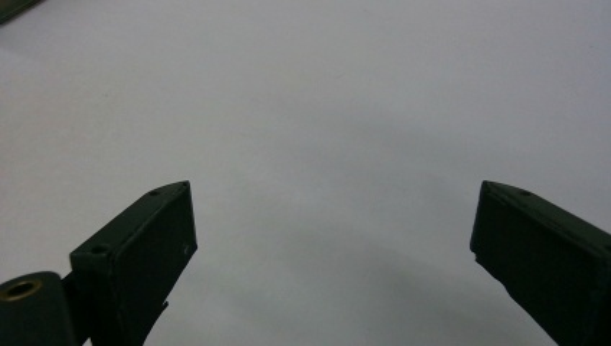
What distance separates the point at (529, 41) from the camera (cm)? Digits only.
20.7
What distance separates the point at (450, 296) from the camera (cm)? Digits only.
12.1
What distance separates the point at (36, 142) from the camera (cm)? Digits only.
17.1
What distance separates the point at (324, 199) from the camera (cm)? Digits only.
14.7
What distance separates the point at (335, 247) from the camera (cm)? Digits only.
13.4
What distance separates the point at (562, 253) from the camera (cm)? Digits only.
6.6
